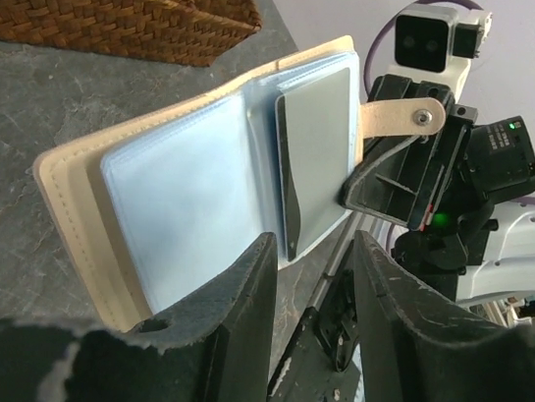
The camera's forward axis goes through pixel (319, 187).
> Could you estimate how far the wallet is from the gripper's fingertips in each direction? Please give signed x, y, z in mm, where the axes are x right, y down, z forward.
(-34, -25, 8)
